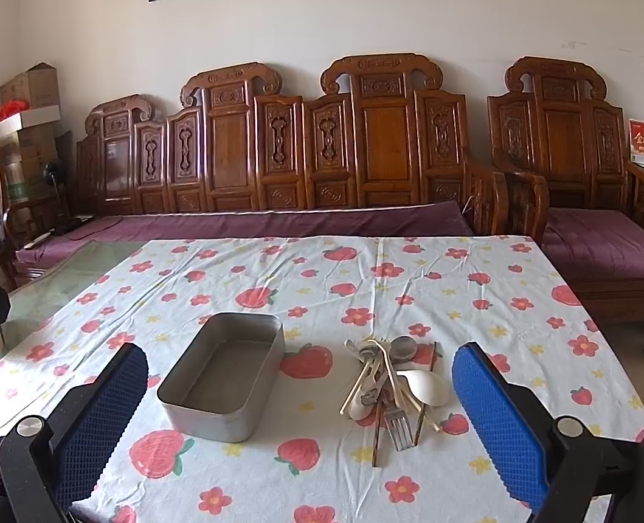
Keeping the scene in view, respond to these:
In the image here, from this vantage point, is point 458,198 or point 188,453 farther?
point 458,198

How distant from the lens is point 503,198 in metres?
0.908

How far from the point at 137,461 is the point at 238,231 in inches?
42.87

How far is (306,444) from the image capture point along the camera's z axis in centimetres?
39.9

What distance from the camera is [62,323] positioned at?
65.1 centimetres

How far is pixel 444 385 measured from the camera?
44.6 centimetres

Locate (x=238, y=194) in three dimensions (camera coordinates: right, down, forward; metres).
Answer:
(-0.380, -0.304, 1.654)

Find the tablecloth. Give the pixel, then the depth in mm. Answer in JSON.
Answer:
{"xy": [303, 502], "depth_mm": 327}

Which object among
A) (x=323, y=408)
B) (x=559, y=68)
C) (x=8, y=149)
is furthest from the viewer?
(x=8, y=149)

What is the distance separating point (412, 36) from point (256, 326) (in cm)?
139.2

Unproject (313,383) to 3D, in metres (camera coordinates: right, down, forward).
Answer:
(-0.010, 0.167, 0.496)

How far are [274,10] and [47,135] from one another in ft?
4.856

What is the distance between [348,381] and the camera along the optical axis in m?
0.495

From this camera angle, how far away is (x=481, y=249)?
0.831 metres

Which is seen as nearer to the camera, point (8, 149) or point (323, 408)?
point (323, 408)

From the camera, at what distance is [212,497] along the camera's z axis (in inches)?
12.99

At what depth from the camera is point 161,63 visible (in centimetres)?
158.4

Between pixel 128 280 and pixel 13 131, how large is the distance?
61.68 inches
